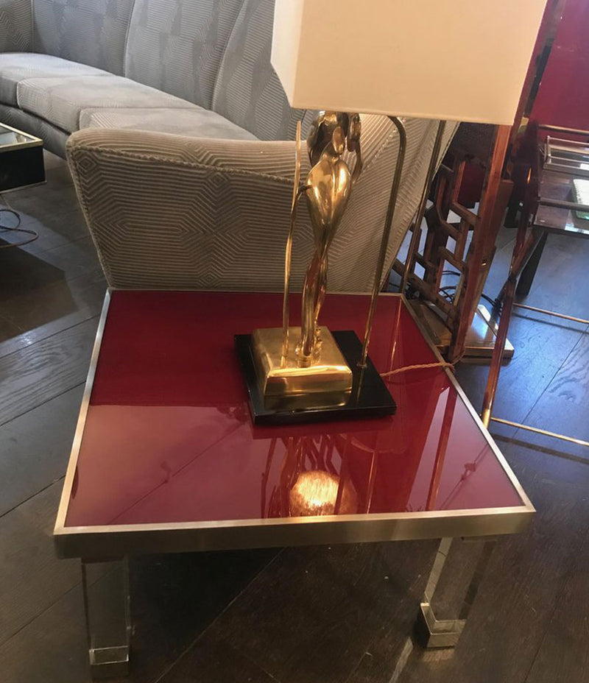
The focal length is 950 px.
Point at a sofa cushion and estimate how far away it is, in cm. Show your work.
Position in the image: (87, 96)
Edge pixels: (18, 98), (195, 105)
Apparent size = sqrt((195 - 18)**2 + (105 - 98)**2) = 177 px
True size ~ 49.4 cm
Depth = focal length * true size / apparent size = 950 * 49.4 / 177 = 265.1 cm
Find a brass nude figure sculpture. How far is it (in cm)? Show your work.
Position in the image: (325, 215)
Edge pixels: (294, 407), (334, 113)
Apparent size = sqrt((334 - 294)**2 + (407 - 113)**2) = 297 px
True size ~ 41.5 cm
Depth = focal length * true size / apparent size = 950 * 41.5 / 297 = 132.7 cm
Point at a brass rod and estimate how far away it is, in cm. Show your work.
Position in the image: (385, 238)
Edge pixels: (363, 366), (403, 123)
Apparent size = sqrt((403 - 363)**2 + (366 - 123)**2) = 246 px
True size ~ 33.0 cm
Depth = focal length * true size / apparent size = 950 * 33.0 / 246 = 127.4 cm
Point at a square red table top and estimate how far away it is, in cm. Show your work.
Position in the image: (269, 475)
Edge pixels: (81, 423), (508, 467)
Apparent size = sqrt((508 - 81)**2 + (467 - 423)**2) = 429 px
True size ~ 57.3 cm
Depth = focal length * true size / apparent size = 950 * 57.3 / 429 = 126.9 cm
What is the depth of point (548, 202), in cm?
169.9
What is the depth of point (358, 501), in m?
1.22
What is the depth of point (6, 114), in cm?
288.7
